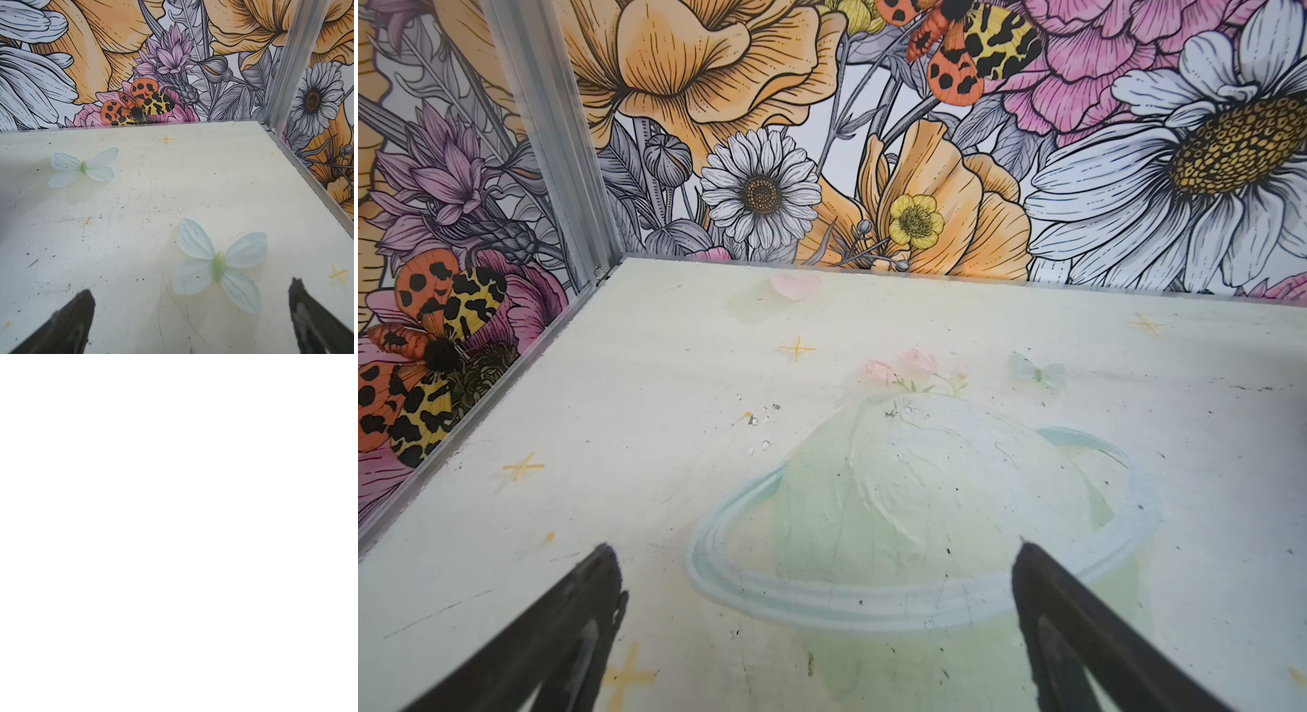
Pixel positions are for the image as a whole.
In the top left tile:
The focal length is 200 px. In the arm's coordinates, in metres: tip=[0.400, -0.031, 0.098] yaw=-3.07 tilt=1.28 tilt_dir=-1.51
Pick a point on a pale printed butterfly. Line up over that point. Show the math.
Pale printed butterfly: at (218, 266)
Spot straight below the gripper: (187, 341)
Error right in the image ≈ 0.031 m
Error up in the image ≈ 0.058 m
Image right, in the arm's axes = (cos(yaw), sin(yaw)) = (cos(-3.07), sin(-3.07)) = (-0.997, -0.072)
Image up, in the arm's axes = (-sin(yaw), cos(yaw)) = (0.072, -0.997)
Move = error right × image right + error up × image up = 0.031 × (-0.997, -0.072) + 0.058 × (0.072, -0.997) = (-0.027, -0.060) m
Goal = tip + move = (0.400, -0.031) + (-0.027, -0.060) = (0.373, -0.091) m
Length of the move = √((-0.027)² + (-0.060)²) = 0.066 m
Already lined up (within 0.02 m)? 0.066 ≥ 0.02, so no
